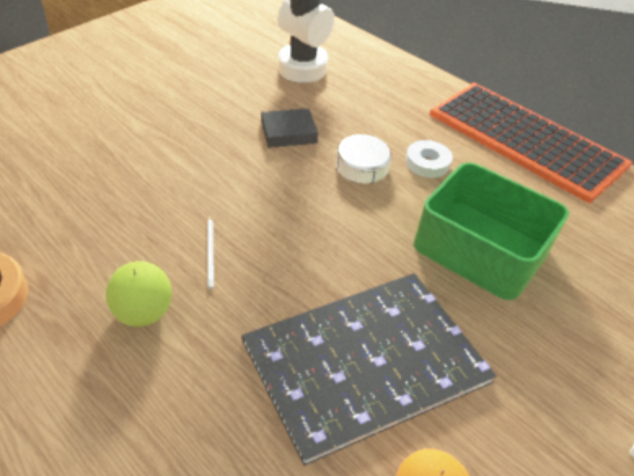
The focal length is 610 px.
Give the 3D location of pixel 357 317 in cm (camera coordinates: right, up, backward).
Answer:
(5.0, -9.8, -77.1)

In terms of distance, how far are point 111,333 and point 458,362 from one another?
0.418 meters

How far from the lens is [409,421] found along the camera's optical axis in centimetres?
69.7

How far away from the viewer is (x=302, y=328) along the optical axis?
0.752 metres

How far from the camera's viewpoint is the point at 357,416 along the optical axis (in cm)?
67.9

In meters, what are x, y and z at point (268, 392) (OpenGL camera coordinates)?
(-0.056, -0.176, -0.703)

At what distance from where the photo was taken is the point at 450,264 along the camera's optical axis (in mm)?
849

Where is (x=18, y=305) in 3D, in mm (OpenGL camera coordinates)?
(-373, -85, -739)

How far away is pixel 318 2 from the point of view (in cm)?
105.9

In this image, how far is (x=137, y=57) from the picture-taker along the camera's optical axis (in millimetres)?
1171

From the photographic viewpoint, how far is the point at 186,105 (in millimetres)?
1074

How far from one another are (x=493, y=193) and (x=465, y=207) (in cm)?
5.2

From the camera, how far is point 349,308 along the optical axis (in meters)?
0.779

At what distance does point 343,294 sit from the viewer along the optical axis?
2.662 ft
